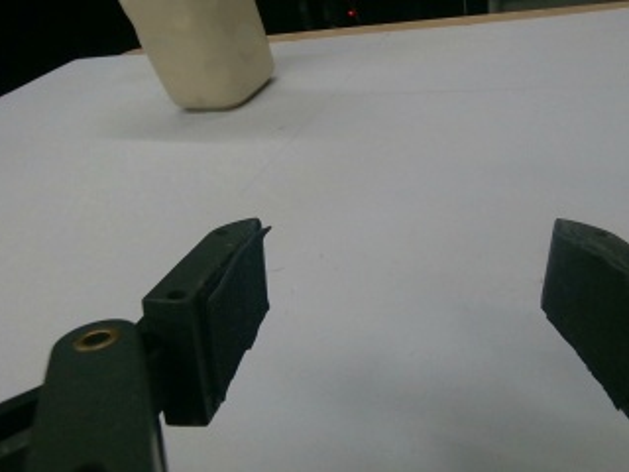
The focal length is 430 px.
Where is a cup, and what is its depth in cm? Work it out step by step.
Pixel: (201, 54)
Edge pixels: (148, 55), (272, 55)
Size in the image = 272 − 148 = 124 px
Real size ≈ 10.0 cm
Depth = focal length × real size / size in the image = 430 × 10.0 / 124 = 34.7 cm
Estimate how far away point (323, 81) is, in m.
0.373
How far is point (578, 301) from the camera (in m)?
0.088
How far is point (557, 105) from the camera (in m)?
0.265
